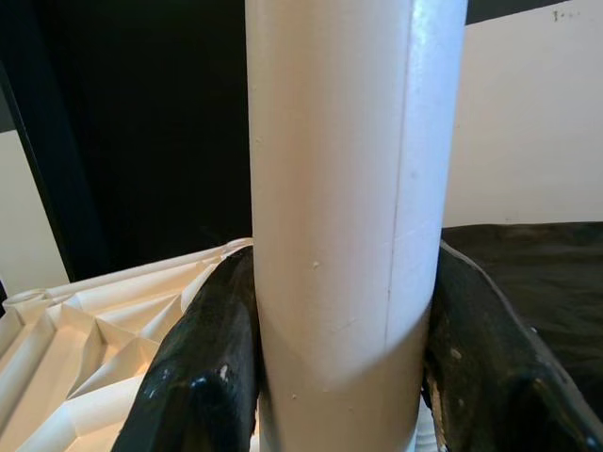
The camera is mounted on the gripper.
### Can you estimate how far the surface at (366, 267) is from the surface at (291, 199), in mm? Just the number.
16

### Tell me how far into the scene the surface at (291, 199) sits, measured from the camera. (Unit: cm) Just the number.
6.0

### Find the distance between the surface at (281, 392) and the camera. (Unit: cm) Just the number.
7.2

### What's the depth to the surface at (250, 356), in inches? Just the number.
2.6

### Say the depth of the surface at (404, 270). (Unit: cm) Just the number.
6.2

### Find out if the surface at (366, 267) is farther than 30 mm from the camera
Yes.

